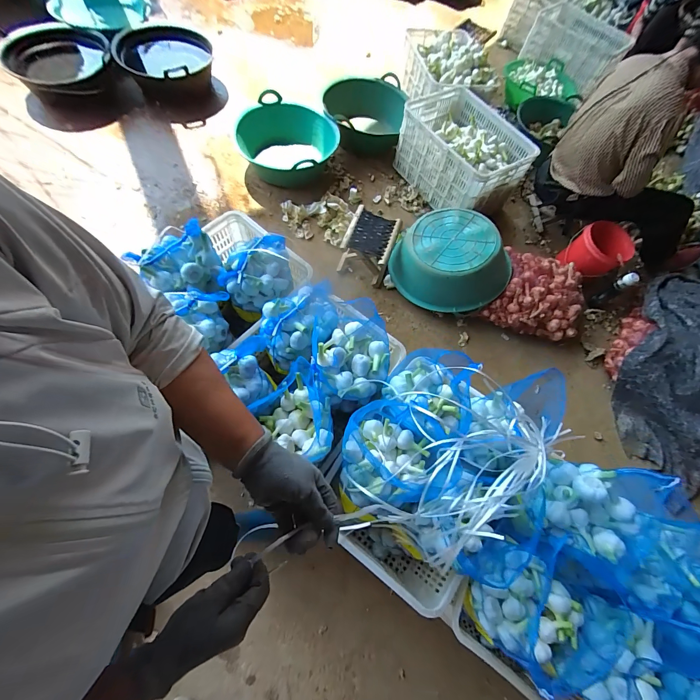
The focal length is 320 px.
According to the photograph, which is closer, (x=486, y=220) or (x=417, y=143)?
(x=486, y=220)

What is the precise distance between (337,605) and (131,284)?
3.680 feet

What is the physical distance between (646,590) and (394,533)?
23.45 inches

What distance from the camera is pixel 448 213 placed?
137.5 centimetres

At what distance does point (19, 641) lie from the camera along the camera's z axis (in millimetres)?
167

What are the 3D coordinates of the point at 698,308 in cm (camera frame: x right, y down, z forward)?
(142.5, -16.9, 129.8)

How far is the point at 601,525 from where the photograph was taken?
0.780 m

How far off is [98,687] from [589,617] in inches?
39.23

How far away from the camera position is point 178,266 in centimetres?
97.7

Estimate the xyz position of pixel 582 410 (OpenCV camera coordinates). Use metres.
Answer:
(0.992, 0.259, 1.355)

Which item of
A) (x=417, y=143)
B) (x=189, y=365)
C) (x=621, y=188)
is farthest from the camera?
(x=417, y=143)

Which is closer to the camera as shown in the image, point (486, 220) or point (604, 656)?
point (604, 656)

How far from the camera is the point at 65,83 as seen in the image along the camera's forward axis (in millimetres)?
1548

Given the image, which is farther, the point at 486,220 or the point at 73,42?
the point at 73,42

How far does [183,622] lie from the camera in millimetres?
323

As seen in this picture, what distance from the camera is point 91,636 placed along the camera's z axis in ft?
0.664

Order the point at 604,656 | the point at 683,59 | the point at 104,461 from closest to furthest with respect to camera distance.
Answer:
the point at 104,461 < the point at 604,656 < the point at 683,59

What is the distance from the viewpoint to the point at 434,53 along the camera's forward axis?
172.6 centimetres

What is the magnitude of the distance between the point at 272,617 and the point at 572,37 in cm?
326.2

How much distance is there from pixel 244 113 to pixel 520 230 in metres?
1.562

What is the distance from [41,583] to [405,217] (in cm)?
179.5

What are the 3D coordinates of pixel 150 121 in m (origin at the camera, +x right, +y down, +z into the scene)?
(-1.032, -1.184, 1.640)

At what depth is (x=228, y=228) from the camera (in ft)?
3.842
